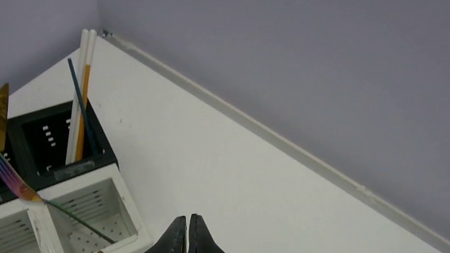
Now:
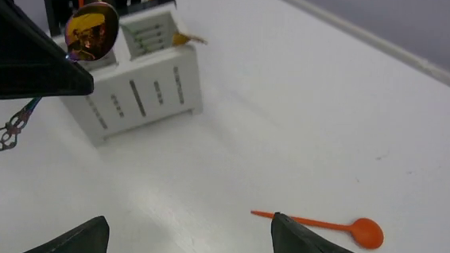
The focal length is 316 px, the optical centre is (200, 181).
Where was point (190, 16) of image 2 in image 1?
[123, 131]
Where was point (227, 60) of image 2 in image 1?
[173, 194]
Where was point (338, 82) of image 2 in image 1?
[291, 217]
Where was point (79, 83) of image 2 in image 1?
moved
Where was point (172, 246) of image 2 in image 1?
out of view
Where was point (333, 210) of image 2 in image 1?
out of view
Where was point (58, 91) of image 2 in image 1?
moved
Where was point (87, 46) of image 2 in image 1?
moved
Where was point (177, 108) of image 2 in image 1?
out of view
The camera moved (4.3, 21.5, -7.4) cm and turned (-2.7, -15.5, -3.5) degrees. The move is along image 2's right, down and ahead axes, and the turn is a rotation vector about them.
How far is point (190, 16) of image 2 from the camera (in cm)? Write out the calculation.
Same point in image 1: (123, 131)
Lens distortion: small
Corrected for the turn = (123, 131) rotated by (2.7, 15.5, 3.5) degrees = (213, 115)
Disparity in y = 115 − 16 = 99 px
Pixels from centre = 115 − 181 = -66 px
Depth = (focal length × move down − pixels from centre × move ahead) ÷ disparity = (316 × 21.5 − (-66) × (-7.4)) ÷ 99 = (6794 − 488.4) ÷ 99 = 6305.6 ÷ 99 = 63.7 cm
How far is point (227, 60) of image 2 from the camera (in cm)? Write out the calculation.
Same point in image 1: (173, 194)
Lens distortion: small
Corrected for the turn = (173, 194) rotated by (2.7, 15.5, 3.5) degrees = (259, 180)
Disparity in y = 180 − 60 = 120 px
Pixels from centre = 180 − 181 = -1 px
Depth = (focal length × move down − pixels from centre × move ahead) ÷ disparity = (316 × 21.5 − (-1) × (-7.4)) ÷ 120 = (6794 − 7.4) ÷ 120 = 6786.6 ÷ 120 = 56.6 cm
